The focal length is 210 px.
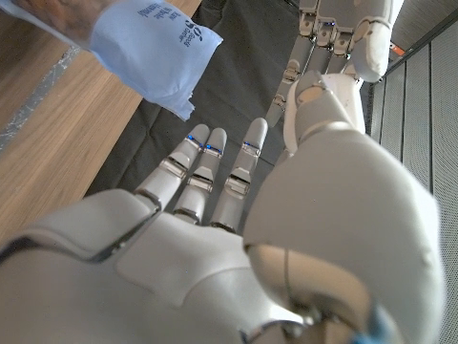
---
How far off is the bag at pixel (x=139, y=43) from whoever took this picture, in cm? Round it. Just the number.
19
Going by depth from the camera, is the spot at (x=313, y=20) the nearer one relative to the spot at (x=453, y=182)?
Yep
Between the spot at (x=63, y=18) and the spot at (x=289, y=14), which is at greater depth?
spot at (x=289, y=14)
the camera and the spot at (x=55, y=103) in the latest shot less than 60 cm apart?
Yep
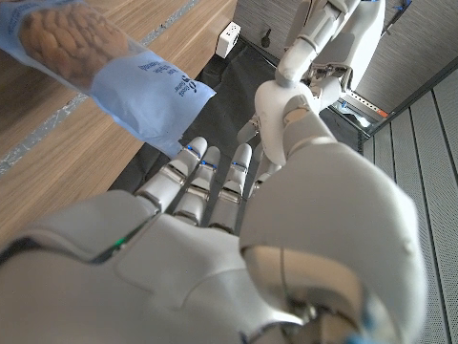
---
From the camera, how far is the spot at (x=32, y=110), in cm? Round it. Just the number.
26
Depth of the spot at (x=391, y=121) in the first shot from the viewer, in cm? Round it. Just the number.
186
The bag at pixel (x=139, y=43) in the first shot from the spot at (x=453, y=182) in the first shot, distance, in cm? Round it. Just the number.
177
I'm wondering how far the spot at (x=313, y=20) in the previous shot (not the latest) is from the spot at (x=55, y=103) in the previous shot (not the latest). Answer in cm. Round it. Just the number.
34
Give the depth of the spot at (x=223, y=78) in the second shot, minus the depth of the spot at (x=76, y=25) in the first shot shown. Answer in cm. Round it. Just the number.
71
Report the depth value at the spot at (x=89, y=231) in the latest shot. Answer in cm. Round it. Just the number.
6
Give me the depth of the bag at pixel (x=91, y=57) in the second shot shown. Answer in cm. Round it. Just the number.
21
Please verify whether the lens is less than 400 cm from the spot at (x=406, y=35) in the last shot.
Yep
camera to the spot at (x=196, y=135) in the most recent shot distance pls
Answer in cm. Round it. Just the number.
71
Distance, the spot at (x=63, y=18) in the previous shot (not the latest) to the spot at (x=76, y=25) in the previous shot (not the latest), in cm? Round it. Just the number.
1
